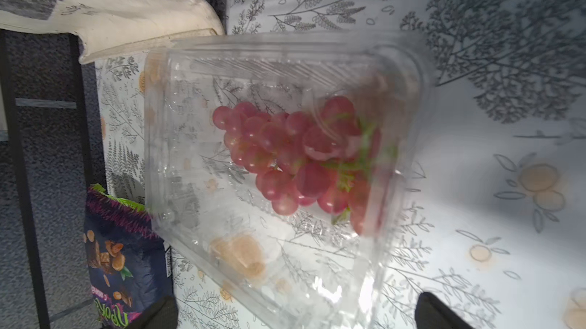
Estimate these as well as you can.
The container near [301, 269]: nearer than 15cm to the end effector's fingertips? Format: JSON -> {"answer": true}
